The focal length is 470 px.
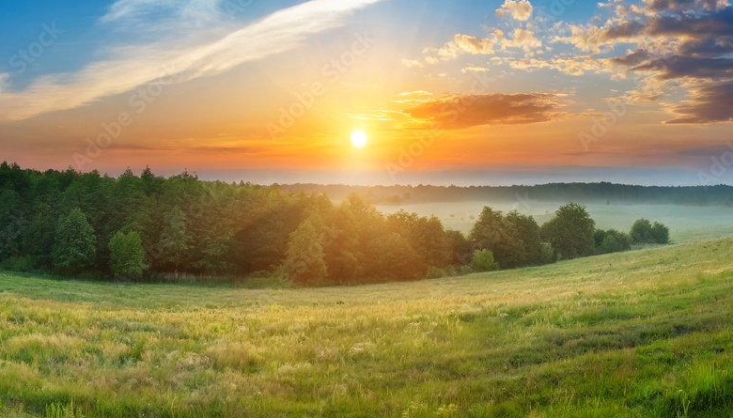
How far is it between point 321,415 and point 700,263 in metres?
32.9

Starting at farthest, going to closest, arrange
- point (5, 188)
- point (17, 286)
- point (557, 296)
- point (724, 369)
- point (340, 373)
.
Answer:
point (5, 188) → point (17, 286) → point (557, 296) → point (340, 373) → point (724, 369)

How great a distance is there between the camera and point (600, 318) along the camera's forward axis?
44.2 ft

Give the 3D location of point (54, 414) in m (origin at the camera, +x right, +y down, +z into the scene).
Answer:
(-4.51, 2.98, 6.73)

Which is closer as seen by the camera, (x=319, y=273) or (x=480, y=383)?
(x=480, y=383)

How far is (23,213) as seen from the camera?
6959 cm

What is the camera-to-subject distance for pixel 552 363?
8.81 m

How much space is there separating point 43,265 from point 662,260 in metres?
72.2

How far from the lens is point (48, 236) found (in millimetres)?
62104

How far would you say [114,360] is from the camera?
35.2 ft

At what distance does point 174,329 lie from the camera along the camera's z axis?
15.7 meters

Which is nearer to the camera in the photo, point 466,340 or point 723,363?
point 723,363

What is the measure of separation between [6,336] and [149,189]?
68.5 m

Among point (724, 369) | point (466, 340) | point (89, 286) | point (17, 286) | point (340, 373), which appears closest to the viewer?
point (724, 369)

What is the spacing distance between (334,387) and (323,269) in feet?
182

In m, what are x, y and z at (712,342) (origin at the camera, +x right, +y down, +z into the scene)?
(6.99, 2.70, 9.24)

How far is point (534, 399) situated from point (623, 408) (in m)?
1.22

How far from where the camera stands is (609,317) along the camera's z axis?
13.5 m

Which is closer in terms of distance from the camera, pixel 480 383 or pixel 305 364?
pixel 480 383

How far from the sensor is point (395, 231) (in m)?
77.2

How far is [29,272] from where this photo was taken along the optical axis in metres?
59.4

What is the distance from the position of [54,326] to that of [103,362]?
5596mm

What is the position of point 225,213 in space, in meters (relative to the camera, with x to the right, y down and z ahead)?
(-20.79, 0.81, 69.55)
